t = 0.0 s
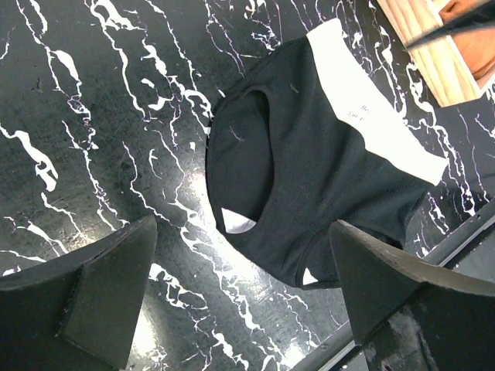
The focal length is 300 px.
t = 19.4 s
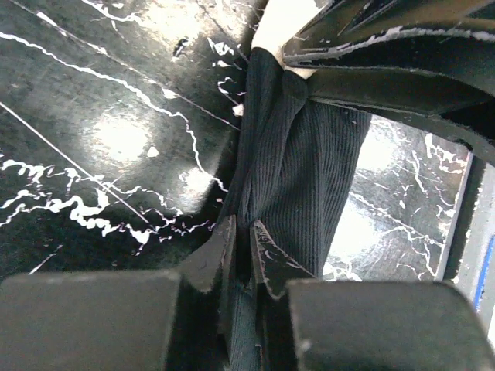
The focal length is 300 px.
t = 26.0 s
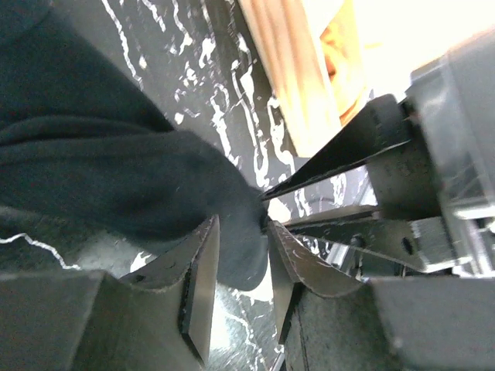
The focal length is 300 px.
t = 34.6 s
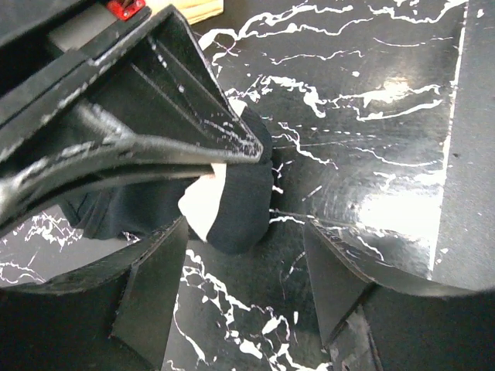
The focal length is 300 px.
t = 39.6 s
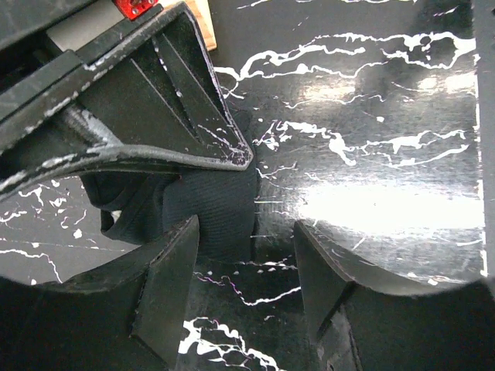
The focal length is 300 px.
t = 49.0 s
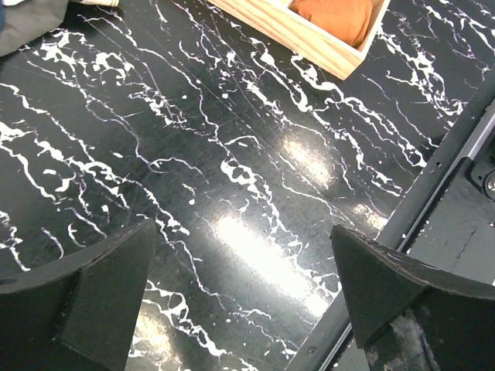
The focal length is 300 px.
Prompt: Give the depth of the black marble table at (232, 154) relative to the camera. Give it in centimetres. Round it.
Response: around 36 cm

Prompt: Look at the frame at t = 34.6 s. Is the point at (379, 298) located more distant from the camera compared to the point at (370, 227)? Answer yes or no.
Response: no

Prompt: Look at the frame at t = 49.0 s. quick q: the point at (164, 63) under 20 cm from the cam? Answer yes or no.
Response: no

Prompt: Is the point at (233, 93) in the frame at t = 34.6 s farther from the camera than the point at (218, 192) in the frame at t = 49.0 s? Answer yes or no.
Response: no

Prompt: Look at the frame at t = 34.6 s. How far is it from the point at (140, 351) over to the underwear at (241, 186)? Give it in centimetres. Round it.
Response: around 9 cm

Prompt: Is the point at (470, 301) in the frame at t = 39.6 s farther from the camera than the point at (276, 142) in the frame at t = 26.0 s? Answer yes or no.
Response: no

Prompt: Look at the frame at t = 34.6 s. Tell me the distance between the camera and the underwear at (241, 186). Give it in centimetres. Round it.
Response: around 15 cm

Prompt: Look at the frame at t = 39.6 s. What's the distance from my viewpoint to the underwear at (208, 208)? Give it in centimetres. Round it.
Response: around 16 cm

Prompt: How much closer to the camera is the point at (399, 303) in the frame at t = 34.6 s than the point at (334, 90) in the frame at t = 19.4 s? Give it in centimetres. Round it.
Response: 8 cm

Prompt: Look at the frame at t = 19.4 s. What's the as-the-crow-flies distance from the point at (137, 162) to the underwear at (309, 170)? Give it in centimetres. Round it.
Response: around 9 cm

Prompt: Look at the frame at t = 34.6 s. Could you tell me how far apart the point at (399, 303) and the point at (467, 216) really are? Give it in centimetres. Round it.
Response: around 13 cm

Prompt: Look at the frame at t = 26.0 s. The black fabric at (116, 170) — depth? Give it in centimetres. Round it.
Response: around 13 cm

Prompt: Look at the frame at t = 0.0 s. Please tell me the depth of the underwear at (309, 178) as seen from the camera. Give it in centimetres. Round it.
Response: around 33 cm

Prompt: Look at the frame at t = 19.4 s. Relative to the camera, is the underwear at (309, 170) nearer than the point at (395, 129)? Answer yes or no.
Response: yes

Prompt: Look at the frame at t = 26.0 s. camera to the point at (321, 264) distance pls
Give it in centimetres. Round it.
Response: around 9 cm

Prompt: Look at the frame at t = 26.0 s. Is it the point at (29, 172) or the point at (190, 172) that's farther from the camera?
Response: the point at (190, 172)

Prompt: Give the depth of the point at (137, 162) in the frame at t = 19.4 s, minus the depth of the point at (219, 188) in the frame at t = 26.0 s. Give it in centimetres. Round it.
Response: -4 cm

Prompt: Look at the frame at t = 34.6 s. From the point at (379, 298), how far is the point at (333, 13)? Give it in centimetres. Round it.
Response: around 20 cm

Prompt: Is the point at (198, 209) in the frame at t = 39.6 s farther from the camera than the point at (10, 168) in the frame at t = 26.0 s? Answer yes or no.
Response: yes

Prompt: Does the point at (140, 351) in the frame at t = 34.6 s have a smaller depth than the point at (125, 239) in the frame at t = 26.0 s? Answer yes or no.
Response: yes

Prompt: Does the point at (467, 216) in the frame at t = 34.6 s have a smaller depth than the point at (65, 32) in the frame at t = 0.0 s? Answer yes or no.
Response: yes

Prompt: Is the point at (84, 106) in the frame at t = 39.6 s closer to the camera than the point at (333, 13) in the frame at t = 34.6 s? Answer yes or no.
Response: yes

